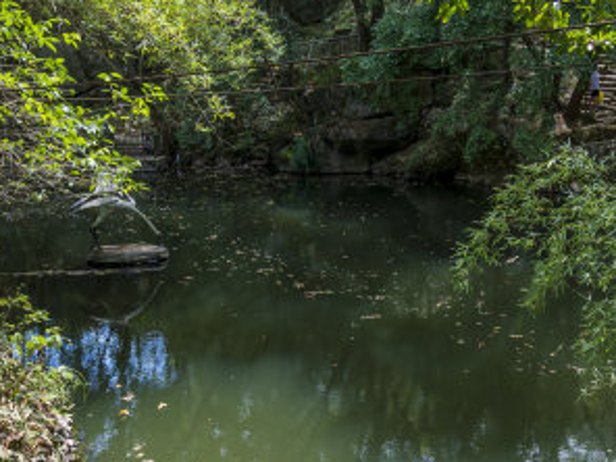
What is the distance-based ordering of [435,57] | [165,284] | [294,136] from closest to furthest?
[165,284], [435,57], [294,136]

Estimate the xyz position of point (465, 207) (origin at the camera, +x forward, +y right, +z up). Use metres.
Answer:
(12.50, 2.85, 0.40)

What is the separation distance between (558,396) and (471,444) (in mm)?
987

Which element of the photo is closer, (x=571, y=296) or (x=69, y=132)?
(x=69, y=132)

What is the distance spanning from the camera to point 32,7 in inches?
270

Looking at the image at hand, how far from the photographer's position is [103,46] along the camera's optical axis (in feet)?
25.3

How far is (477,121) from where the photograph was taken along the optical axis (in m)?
12.1

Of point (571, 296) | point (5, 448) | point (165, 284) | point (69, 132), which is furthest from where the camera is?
point (165, 284)

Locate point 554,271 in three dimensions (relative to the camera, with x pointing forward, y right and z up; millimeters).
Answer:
(4835, 1747, -292)

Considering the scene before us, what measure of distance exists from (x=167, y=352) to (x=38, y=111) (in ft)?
8.69

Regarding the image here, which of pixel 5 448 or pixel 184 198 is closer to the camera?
pixel 5 448

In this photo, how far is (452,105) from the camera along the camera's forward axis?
12.9 m

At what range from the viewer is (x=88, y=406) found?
522cm

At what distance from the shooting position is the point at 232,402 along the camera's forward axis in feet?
17.5

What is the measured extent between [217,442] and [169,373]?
1433 millimetres

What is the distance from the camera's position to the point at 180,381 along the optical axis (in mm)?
5770

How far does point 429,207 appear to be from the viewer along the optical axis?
12740mm

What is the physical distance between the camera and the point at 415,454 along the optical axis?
4.42 m

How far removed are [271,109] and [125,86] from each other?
10.7 m

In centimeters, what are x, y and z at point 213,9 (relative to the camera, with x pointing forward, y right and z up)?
(867, -107, 258)

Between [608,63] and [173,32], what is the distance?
7.48 metres

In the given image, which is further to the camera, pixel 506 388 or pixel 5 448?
pixel 506 388

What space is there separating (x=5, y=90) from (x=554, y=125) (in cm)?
819
